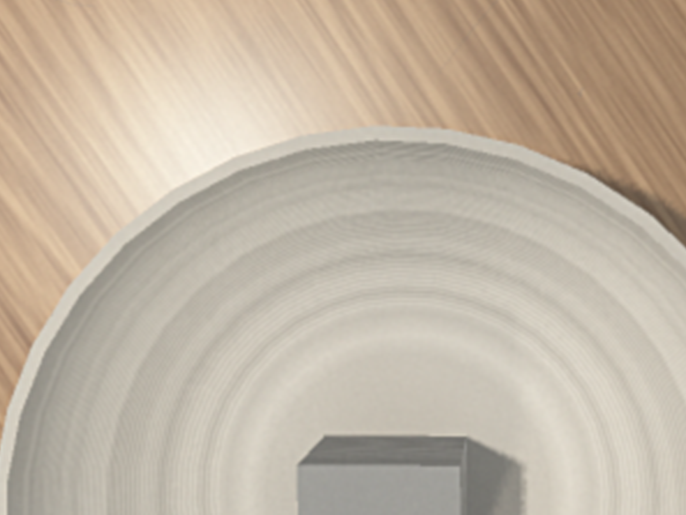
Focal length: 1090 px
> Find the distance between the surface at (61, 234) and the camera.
287 mm
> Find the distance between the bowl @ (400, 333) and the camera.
270 mm
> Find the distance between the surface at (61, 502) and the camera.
257 mm
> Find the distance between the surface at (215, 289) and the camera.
262 mm
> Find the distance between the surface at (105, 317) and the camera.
251 mm
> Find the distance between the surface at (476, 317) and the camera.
266 mm
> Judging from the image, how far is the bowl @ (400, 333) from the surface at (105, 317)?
70 mm
